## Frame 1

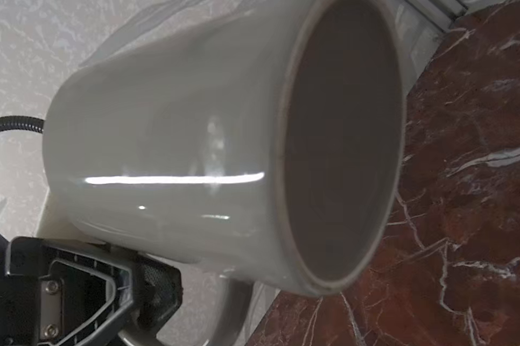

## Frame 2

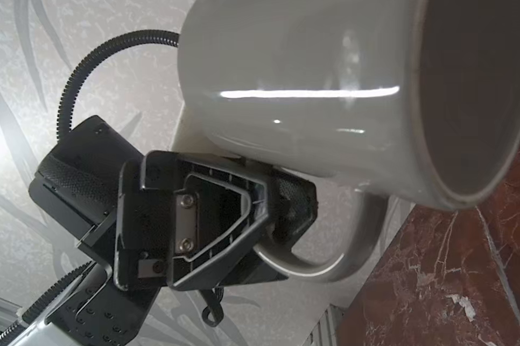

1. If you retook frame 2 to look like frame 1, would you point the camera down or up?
up
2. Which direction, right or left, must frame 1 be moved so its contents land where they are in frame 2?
right
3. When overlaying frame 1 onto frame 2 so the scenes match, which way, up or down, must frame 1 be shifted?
up
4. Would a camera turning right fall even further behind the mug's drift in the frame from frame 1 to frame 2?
no
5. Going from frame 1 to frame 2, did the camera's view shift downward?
yes
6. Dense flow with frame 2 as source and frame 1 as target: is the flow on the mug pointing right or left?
left
